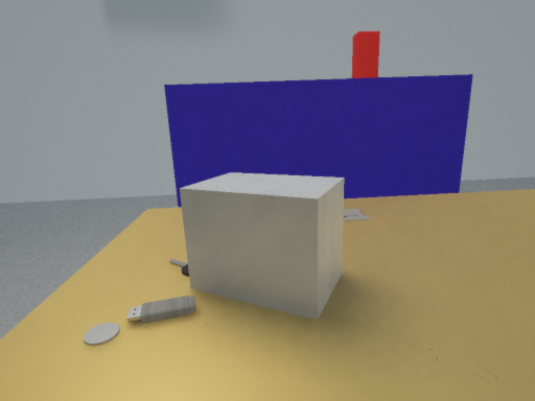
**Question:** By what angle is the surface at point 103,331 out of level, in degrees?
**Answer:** 0 deg

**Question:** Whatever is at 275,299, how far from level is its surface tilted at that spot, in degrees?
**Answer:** 90 deg

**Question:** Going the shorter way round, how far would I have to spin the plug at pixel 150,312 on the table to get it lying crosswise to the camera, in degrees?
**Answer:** 16 deg

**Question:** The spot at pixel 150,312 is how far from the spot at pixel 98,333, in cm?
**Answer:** 3.5 cm

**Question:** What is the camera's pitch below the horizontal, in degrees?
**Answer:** 15 deg

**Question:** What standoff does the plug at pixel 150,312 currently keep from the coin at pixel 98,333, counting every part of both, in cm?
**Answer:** 0.6 cm

